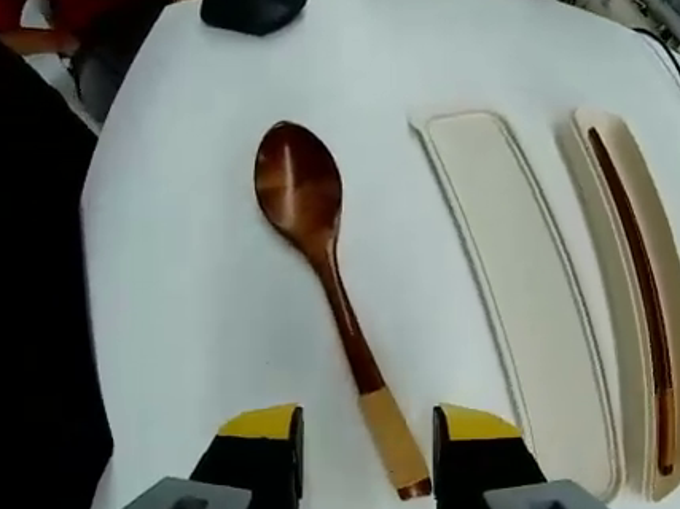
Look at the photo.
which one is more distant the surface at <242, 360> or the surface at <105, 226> The surface at <105, 226>
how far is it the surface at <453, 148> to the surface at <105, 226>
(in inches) 8.0 inches
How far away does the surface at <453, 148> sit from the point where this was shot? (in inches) 6.6 inches
